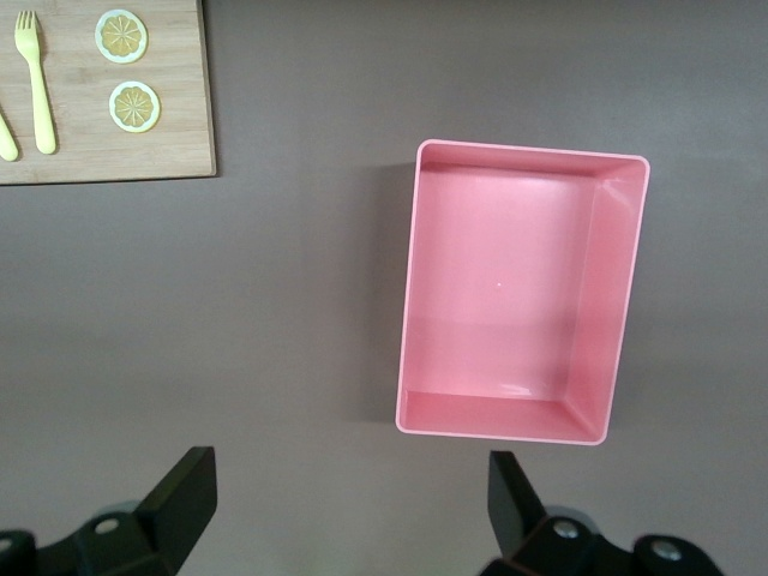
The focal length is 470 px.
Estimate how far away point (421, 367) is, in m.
0.611
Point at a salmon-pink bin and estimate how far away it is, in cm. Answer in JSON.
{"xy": [526, 233], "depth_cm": 58.2}
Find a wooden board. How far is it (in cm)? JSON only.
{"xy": [97, 153], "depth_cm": 56.4}
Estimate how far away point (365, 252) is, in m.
0.591
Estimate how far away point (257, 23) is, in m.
0.546
